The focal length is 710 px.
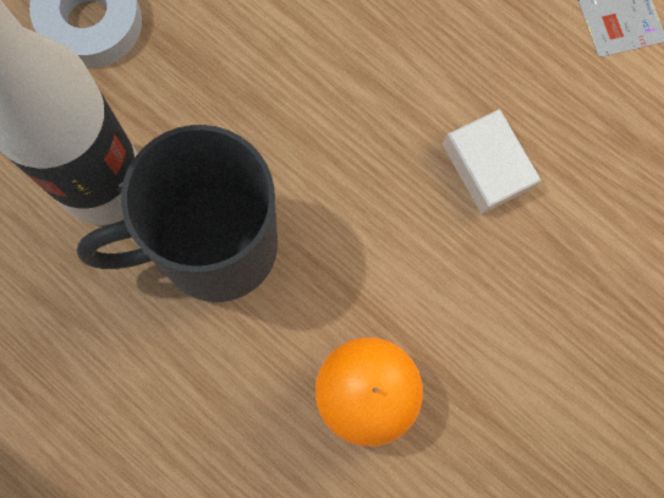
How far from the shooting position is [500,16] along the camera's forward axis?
0.524 m

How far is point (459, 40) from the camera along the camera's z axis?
51.8 cm

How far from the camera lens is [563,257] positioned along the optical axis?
1.597 ft

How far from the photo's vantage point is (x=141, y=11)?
508 millimetres

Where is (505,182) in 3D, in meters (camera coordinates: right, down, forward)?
(0.115, -0.044, 0.474)

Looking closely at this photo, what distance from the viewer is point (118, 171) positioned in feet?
1.358

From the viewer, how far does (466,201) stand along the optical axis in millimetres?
492

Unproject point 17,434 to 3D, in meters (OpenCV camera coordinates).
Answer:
(-0.198, 0.117, 0.440)

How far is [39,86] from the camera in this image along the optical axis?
0.313m

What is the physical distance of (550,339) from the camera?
47.4 cm

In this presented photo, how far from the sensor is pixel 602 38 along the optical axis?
0.524 m
